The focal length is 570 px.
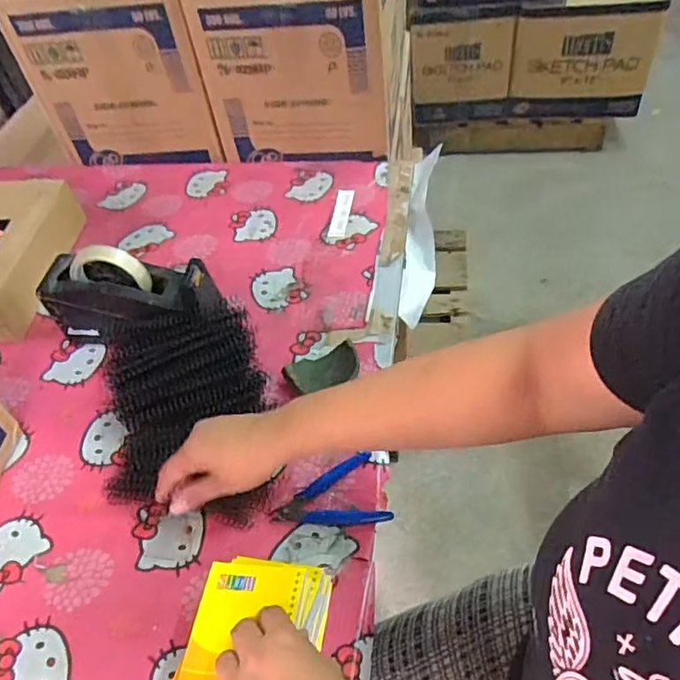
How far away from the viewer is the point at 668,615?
216mm

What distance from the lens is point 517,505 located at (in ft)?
4.144

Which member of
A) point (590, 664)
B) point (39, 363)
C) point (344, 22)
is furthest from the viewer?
point (344, 22)

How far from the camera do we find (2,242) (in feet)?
2.682

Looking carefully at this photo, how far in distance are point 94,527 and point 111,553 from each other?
0.036 meters

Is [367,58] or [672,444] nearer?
[672,444]

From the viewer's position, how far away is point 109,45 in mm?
919

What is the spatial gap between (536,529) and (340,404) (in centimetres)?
96.8

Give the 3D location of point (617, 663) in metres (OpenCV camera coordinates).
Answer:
(0.122, 0.142, 0.226)

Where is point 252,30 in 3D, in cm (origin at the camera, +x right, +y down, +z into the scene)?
(-11.9, -42.2, 87.1)

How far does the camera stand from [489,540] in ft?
4.071

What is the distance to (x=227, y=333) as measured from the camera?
2.253 ft

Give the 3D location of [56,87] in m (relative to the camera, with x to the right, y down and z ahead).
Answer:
(-0.439, -0.382, 0.972)

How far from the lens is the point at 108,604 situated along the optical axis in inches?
20.66

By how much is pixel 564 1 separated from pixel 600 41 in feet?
0.539

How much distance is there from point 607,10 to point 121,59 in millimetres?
1645

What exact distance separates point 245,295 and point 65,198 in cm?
33.1

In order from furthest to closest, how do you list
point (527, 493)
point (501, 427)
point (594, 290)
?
point (594, 290) → point (527, 493) → point (501, 427)

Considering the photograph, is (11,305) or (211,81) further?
(211,81)

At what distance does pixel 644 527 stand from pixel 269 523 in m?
0.393

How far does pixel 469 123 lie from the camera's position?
7.120 feet

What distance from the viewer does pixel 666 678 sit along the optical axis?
8.13 inches

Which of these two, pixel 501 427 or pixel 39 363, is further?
pixel 39 363
